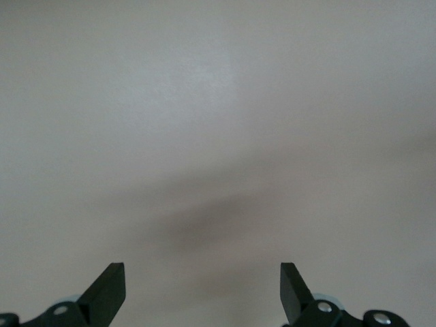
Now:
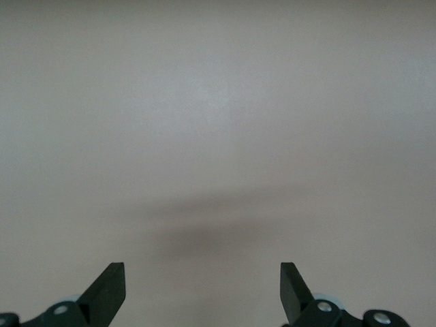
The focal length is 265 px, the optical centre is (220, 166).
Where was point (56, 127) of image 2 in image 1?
[35, 139]
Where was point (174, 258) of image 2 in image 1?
[197, 264]
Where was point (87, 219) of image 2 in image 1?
[92, 238]
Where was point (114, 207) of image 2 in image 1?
[120, 220]
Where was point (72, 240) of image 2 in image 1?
[80, 265]
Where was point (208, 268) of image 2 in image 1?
[236, 267]
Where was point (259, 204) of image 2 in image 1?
[282, 190]
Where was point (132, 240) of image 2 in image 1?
[148, 253]
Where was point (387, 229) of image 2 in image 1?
[421, 194]
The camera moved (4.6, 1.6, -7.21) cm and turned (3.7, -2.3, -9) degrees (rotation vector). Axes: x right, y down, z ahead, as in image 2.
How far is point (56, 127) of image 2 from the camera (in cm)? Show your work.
In image 1: (35, 139)
Lens distortion: small
Without the rotation = (35, 139) rotated by (-3.7, 2.3, 9) degrees = (57, 130)
Shift in y = 130 − 127 = 3 px, too small to triangulate
Estimated depth ≈ 53.9 cm
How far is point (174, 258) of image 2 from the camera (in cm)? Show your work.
In image 1: (197, 264)
Lens distortion: small
Without the rotation = (197, 264) rotated by (-3.7, 2.3, 9) degrees = (190, 279)
Shift in y = 279 − 258 = 21 px
Pixels from centre = 279 − 166 = 113 px
Depth = (focal length × move down − pixels from centre × move ahead) ÷ shift = (265 × 1.6 − 113 × (-7.21)) ÷ 21 = (424 − (-814.73)) ÷ 21 = 1238.73 ÷ 21 = 59.0 cm
